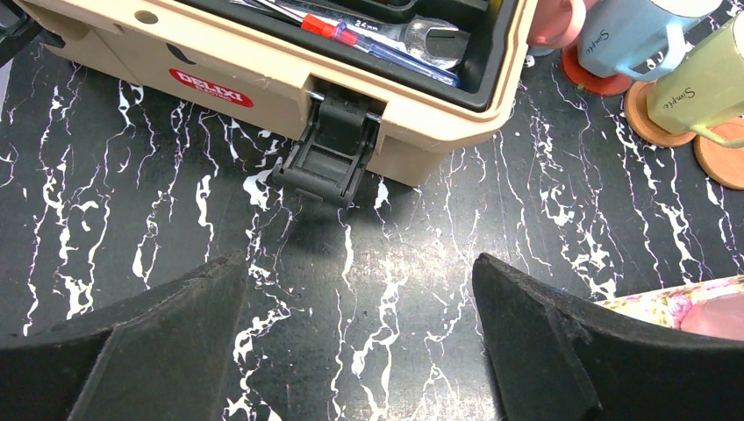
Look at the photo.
Horizontal side of the fingertips where the pink cup at (x=567, y=19) appears: right
With respect to the fingertips, the blue cup at (x=631, y=26) shows up on the right side of the frame.
Sliding the red coaster at (x=608, y=87) over to the pink cup at (x=567, y=19) would move it in the image in this vertical direction: up.
